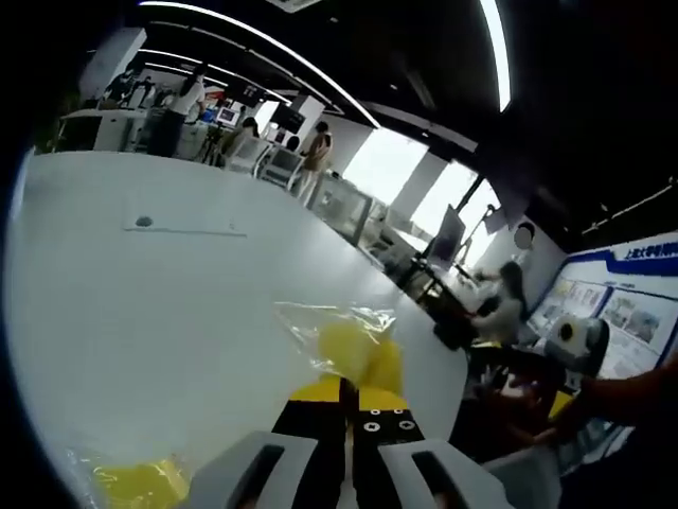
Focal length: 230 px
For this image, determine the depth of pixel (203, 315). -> approx. 0.234 m
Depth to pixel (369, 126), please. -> approx. 4.150 m
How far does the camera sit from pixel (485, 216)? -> approx. 1.372 m
